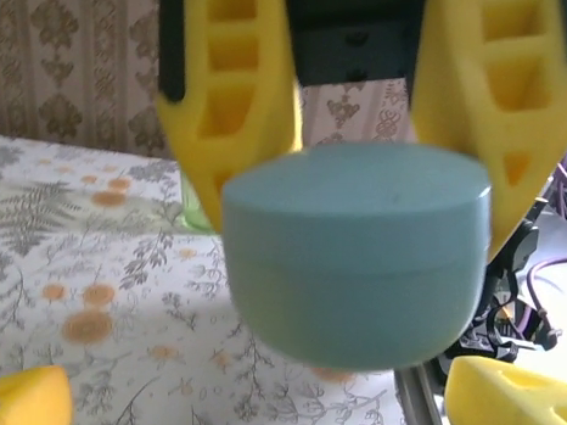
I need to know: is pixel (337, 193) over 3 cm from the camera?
yep

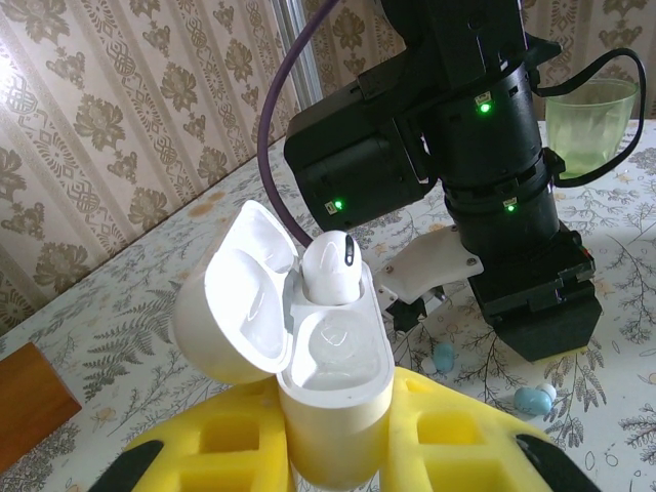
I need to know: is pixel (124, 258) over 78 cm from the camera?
nope

